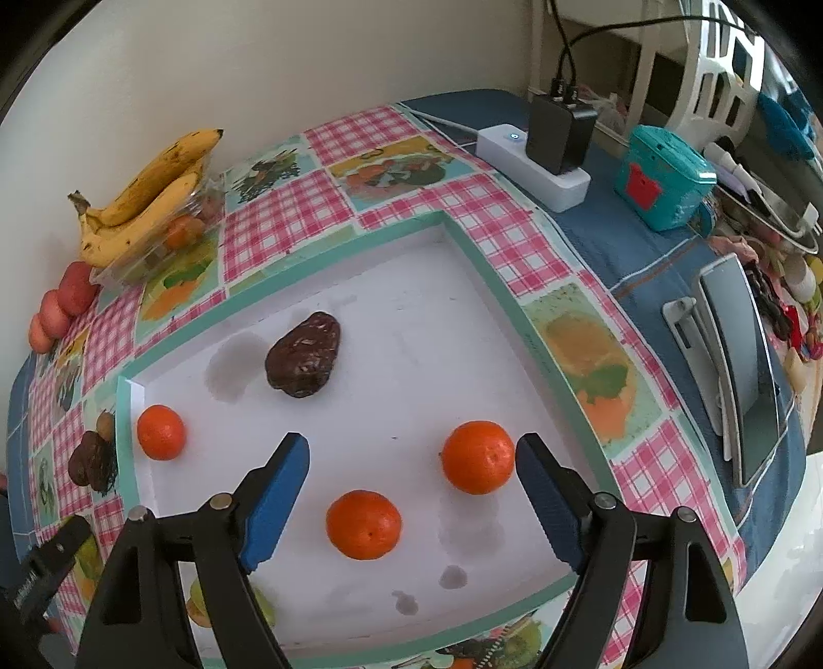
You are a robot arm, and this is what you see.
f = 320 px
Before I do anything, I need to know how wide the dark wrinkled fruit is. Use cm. 3.6 cm
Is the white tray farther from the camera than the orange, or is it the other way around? the white tray
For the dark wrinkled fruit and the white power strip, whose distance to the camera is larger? the white power strip
